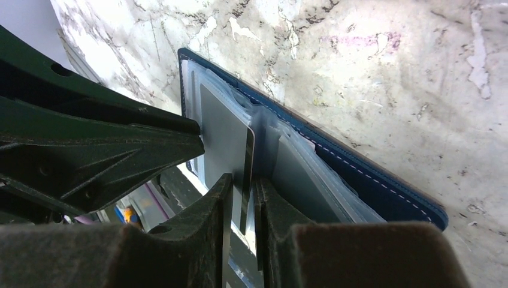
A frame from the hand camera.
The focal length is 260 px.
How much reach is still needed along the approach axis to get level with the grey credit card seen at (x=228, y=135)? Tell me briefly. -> Still 0.5 in.
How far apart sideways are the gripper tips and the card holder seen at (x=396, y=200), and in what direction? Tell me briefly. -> Estimate: 2.2 in right.
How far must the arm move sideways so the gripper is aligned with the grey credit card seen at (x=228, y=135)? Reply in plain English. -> 0.3 in left to line up with the grey credit card seen at (x=228, y=135).
